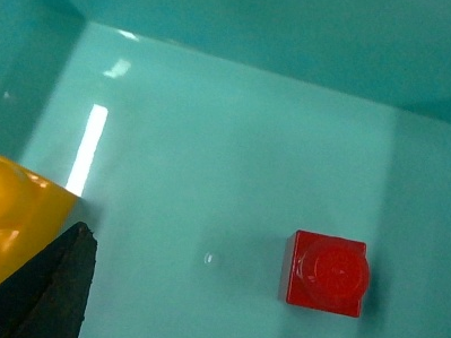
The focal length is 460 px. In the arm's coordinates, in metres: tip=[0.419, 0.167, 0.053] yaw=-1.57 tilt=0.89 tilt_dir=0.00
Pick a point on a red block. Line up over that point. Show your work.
Red block: pixel (328, 273)
Going straight down, the gripper lands at: (254, 268)
Offset right in the image ≈ 0.027 m
Offset up in the image ≈ -0.005 m
Image right, in the arm's axes = (cos(yaw), sin(yaw)) = (cos(-1.57), sin(-1.57)) = (0.001, -1.000)
Image up, in the arm's axes = (-sin(yaw), cos(yaw)) = (1.000, 0.001)
Move = offset right × image right + offset up × image up = 0.027 × (0.001, -1.000) + (-0.005) × (1.000, 0.001) = (-0.005, -0.027) m
Goal = tip + move = (0.419, 0.167) + (-0.005, -0.027) = (0.414, 0.140) m
Length of the move = √((-0.005)² + (-0.027)²) = 0.027 m
Lined up already (within 0.02 m)? 0.027 ≥ 0.02, so no
